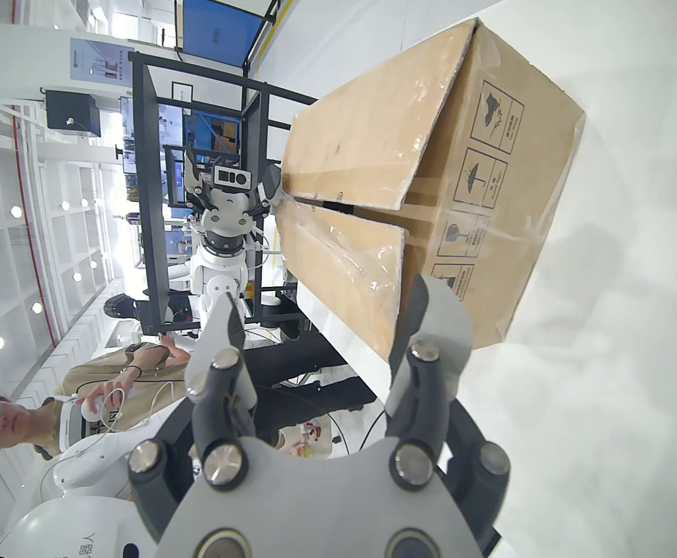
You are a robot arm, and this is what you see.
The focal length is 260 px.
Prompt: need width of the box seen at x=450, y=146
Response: 10.9 in.

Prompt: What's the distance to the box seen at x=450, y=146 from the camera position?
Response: 6.1 in.

